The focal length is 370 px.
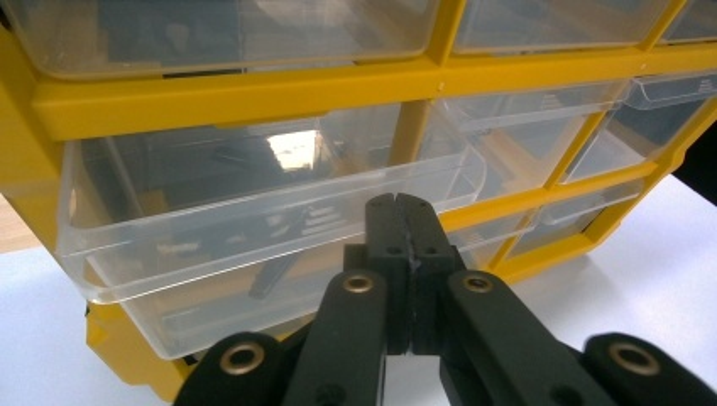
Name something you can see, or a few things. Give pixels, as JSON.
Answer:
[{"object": "clear plastic drawer", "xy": [254, 210]}]

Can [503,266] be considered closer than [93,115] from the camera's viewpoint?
No

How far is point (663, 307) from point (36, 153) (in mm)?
459

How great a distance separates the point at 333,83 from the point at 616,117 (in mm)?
188

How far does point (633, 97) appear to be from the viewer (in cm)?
19.0

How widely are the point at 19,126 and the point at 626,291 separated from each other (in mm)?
439

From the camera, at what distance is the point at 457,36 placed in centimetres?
13.0

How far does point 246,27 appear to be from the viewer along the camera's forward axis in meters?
0.102

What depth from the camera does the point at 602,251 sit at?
37.9cm

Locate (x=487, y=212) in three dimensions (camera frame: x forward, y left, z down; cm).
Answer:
(22.6, -8.1, 0.6)

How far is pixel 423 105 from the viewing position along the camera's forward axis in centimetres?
13.3

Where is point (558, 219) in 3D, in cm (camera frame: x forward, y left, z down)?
(26.4, -14.7, 1.2)

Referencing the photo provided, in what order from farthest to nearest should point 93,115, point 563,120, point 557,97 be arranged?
point 563,120, point 557,97, point 93,115

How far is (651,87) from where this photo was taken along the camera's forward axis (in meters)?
0.190

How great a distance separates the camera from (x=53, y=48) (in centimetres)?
8.7

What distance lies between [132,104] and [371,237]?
72mm

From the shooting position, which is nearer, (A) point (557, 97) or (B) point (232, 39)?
(B) point (232, 39)

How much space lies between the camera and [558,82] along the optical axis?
6.35 inches
